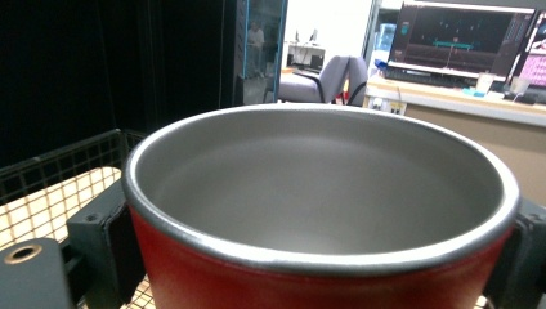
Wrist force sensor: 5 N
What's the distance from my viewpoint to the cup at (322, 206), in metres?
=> 0.13
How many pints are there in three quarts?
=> Six pints
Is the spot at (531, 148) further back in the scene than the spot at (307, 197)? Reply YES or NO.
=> YES
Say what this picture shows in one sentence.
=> It shows a close view of an open red container near a gripper, with an office in the background.
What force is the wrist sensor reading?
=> The wrist force sensor reads 5 N.
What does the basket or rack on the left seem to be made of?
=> It seems to be made of dark metal wire.
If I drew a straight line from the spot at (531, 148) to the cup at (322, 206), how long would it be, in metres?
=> 1.51
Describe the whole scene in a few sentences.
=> A red round container with a grey inside and a shiny rim fills the foreground, with dark gripper parts on either side of it. A wire mesh basket or rack is behind it on the left. In the background there is an office area with chairs and a desk holding computer screens.
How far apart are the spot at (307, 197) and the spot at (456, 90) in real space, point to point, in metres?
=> 1.56
